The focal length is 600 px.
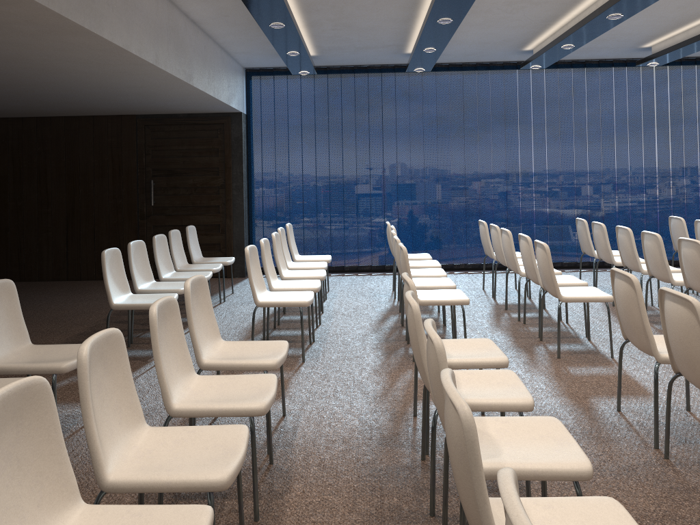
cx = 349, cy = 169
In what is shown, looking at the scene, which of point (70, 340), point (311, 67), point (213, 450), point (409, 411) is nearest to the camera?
point (213, 450)

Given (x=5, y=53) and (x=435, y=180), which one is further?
(x=435, y=180)

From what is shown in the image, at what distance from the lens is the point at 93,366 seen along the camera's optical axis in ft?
7.04

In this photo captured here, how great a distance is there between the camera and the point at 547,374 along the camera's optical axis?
170 inches

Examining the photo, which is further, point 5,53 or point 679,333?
point 5,53

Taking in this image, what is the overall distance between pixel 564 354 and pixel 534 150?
468cm

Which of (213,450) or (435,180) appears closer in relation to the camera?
(213,450)

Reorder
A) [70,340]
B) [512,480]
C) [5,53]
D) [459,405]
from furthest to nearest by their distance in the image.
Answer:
[70,340] > [5,53] > [459,405] > [512,480]

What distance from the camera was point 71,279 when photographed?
8.92m

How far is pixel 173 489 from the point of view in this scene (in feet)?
6.47

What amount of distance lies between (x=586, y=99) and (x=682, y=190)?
1978mm

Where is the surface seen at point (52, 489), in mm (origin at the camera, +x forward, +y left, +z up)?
(1750, 870, -934)

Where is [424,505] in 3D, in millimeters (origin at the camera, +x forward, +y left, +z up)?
(2643, -330, -1480)

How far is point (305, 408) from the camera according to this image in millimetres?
3787

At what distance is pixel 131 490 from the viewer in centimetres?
197

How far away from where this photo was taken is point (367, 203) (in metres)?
9.09

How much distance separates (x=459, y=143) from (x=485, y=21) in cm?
272

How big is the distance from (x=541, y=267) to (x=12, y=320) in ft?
12.6

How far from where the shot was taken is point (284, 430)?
3.46m

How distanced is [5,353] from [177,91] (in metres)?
3.80

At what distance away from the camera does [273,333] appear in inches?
222

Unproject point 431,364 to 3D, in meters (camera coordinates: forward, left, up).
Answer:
(2.15, -0.29, -0.70)

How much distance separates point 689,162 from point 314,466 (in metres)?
8.10
